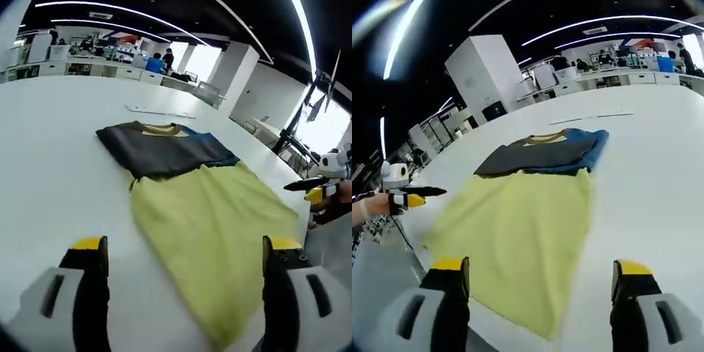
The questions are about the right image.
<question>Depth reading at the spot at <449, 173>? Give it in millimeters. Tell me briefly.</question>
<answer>Somewhere near 622 millimetres.</answer>
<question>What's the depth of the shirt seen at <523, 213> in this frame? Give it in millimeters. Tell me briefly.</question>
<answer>Looks like 221 millimetres.</answer>
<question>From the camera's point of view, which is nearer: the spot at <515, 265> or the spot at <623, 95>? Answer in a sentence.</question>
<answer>The spot at <515, 265> is the nearer one.</answer>
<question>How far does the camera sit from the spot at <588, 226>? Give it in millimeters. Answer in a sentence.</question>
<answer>I'd say 159 millimetres.</answer>
